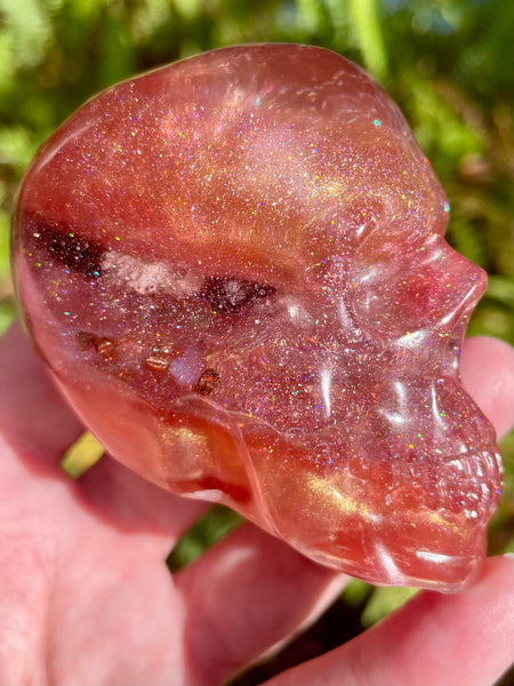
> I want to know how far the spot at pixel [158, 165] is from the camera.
The camera is separated from the spot at pixel [158, 165] by 5.3 inches.
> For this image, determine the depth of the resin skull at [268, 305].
The camera's distance to the resin skull at [268, 305] comes out to 5.5 inches.
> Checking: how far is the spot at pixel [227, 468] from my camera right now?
In camera coordinates, the spot at pixel [227, 468] has a depth of 5.7 inches.
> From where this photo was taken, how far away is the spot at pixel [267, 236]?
The distance between the lens and the spot at pixel [267, 236] is 5.4 inches.
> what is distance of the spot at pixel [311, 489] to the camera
The estimated depth of the spot at pixel [311, 489] from the camera is 5.5 inches.
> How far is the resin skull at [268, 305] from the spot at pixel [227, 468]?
A string stretched from the resin skull at [268, 305] to the spot at pixel [227, 468] would measure 1.0 inches.
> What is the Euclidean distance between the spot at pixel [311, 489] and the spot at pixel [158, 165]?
Straight-line distance, the spot at pixel [311, 489] to the spot at pixel [158, 165]: 2.0 inches.
